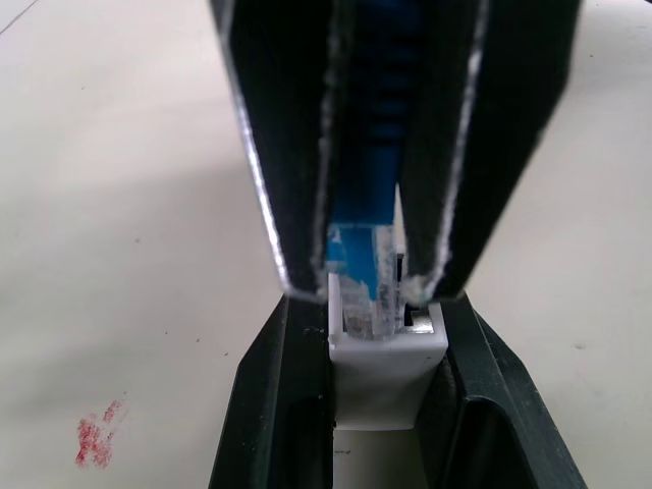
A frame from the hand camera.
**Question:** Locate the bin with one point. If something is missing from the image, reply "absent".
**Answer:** absent

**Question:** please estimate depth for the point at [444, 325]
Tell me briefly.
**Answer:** 2.7 in or so.

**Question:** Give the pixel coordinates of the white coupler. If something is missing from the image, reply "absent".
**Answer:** [388, 371]

